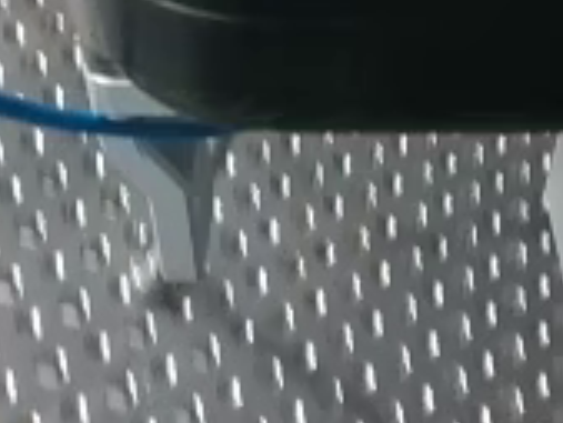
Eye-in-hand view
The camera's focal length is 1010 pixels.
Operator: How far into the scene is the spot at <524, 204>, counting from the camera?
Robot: 37.4 cm
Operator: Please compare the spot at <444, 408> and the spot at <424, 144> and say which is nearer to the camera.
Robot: The spot at <444, 408>
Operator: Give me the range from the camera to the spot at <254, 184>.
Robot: 33.9 cm
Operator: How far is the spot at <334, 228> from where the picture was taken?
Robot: 33.9 cm
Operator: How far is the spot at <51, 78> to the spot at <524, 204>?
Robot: 17.5 cm
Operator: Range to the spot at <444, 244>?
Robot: 35.0 cm
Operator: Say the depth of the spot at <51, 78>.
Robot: 33.6 cm
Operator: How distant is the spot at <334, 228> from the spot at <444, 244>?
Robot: 4.1 cm
